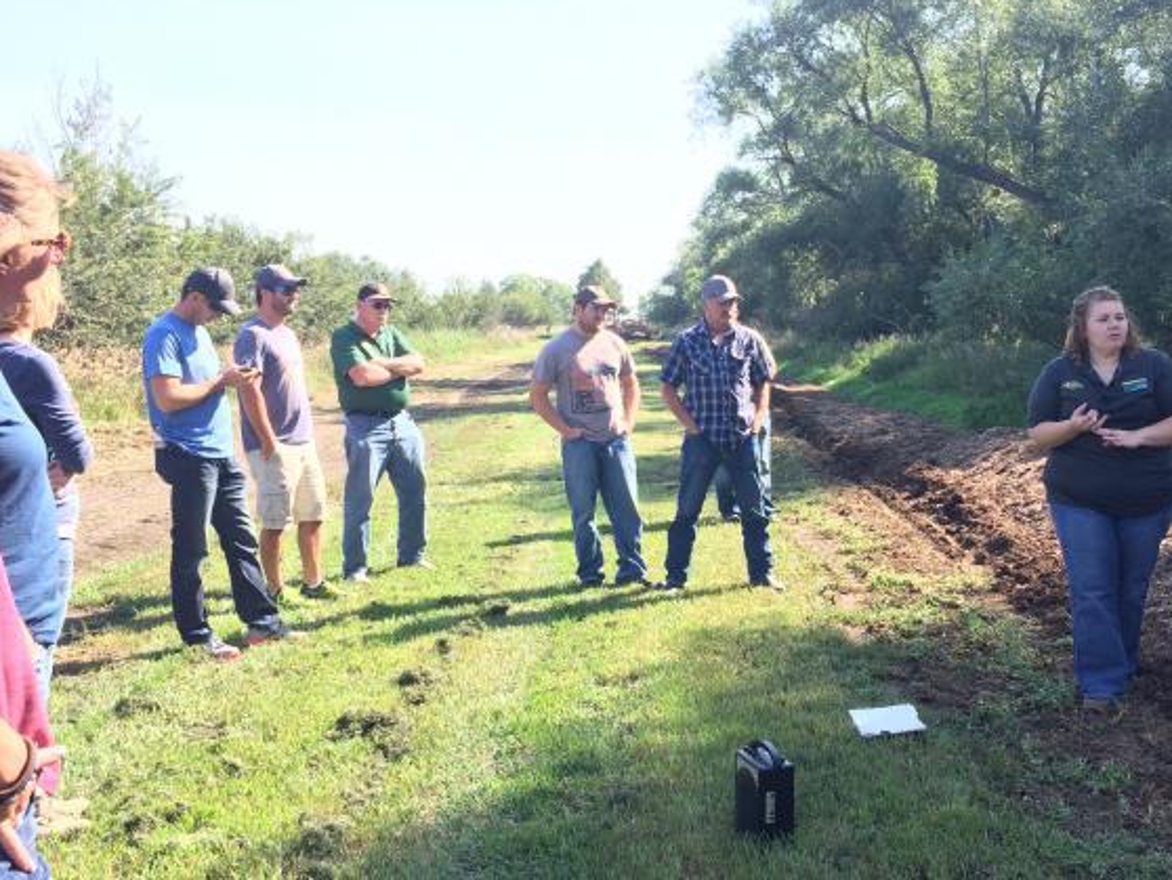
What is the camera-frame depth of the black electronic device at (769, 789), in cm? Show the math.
Edge pixels: (765, 740), (764, 838)
Real size across the line of sight ≈ 35.4 cm
Size in the image = √((765 - 764)² + (838 - 740)²) = 98 px
Focal length ≈ 980 px
Depth = focal length · real size / size in the image = 980 · 35.4 / 98 = 354.0 cm
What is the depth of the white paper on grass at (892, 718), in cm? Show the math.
Edge pixels: (851, 724), (920, 716)
Real size across the line of sight ≈ 31.6 cm
Size in the image = √((920 - 851)² + (724 - 716)²) = 69 px
Depth = focal length · real size / size in the image = 980 · 31.6 / 69 = 448.8 cm
